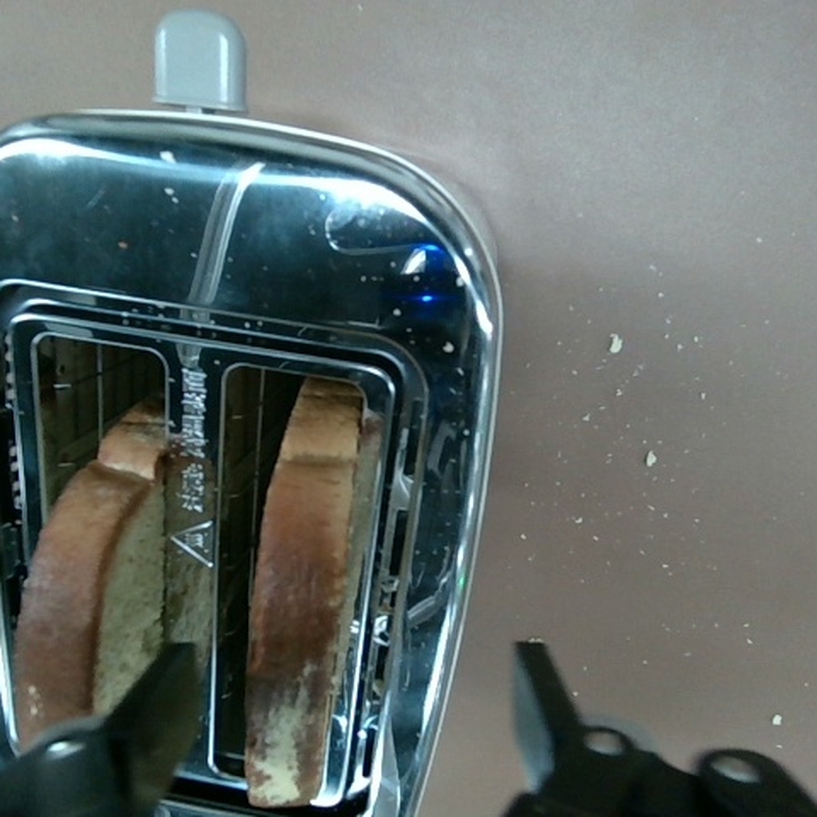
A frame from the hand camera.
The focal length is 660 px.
Question: If you counted objects on each side of the photo's vertical midline, which side's count, right or left, would leave out the toaster at [196, 256]?
Answer: right

Question: With y measured downward from the top of the image, whose center has the higher y number, the bread slice at [317, 509] or the toaster at [196, 256]?
Answer: the bread slice

